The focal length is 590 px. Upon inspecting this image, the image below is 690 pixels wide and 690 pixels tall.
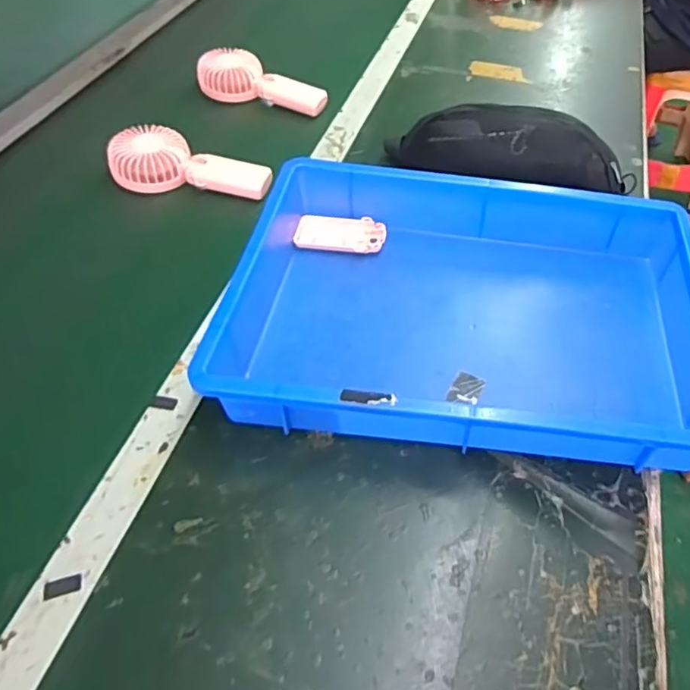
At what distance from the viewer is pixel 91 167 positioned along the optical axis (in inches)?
29.90

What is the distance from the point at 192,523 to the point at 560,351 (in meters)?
0.35

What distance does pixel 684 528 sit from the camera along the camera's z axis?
3.647 ft

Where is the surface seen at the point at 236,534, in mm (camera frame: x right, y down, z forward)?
(-73, 137, 493)

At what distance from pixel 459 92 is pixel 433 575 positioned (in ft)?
2.26

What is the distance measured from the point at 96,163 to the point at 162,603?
522 mm

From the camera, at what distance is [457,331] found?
58.2 centimetres

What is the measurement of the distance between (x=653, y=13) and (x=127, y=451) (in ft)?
4.83

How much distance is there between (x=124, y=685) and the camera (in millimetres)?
439

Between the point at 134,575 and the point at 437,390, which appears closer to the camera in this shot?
the point at 134,575

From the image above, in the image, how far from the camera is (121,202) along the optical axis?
731 millimetres

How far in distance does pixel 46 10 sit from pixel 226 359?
110.0cm

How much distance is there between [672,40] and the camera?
49.58 inches

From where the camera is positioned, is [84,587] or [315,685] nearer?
[315,685]

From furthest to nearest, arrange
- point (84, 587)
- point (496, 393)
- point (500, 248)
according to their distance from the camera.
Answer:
1. point (500, 248)
2. point (496, 393)
3. point (84, 587)

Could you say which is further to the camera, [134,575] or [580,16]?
[580,16]

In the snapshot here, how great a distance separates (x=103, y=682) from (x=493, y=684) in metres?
0.25

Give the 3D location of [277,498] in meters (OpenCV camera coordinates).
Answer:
(-0.045, 0.116, 0.506)

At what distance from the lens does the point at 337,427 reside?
20.68 inches

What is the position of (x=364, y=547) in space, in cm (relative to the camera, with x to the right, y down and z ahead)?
(2.1, 14.9, 47.5)

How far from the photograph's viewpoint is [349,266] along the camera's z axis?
0.64 metres

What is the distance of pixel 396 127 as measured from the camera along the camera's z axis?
791 millimetres

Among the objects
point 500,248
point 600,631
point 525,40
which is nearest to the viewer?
point 600,631
